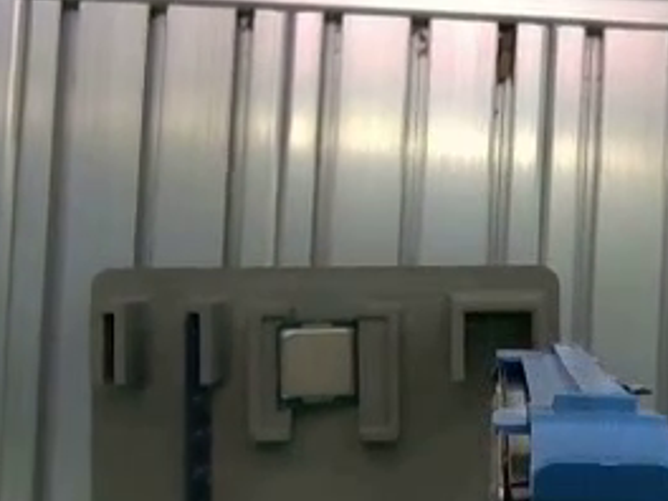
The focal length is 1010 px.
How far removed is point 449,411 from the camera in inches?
17.50

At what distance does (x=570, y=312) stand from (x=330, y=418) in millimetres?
118

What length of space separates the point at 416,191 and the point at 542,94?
0.073 metres

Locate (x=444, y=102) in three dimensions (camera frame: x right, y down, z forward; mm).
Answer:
(51, -68, 459)

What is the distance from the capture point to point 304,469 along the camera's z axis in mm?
455

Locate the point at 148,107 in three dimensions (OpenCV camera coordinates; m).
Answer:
(-0.083, -0.066, 0.482)

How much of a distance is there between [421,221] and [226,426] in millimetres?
125

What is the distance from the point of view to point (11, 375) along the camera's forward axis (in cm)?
48.4

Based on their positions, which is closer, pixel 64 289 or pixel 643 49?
pixel 643 49

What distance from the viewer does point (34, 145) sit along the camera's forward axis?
0.485 metres

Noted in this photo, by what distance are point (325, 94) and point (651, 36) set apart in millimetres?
153

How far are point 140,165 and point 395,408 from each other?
16.1cm

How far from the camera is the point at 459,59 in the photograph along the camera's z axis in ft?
1.505

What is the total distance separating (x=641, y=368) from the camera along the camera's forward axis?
1.451 feet

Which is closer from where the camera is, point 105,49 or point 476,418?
point 476,418

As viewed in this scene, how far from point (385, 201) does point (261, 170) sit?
0.191 feet

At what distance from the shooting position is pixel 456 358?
0.431m

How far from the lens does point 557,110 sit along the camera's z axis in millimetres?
451

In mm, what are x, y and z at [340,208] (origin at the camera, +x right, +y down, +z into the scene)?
(4, -19, 464)

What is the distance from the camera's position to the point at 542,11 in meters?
0.453

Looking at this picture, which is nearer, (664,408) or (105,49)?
(664,408)
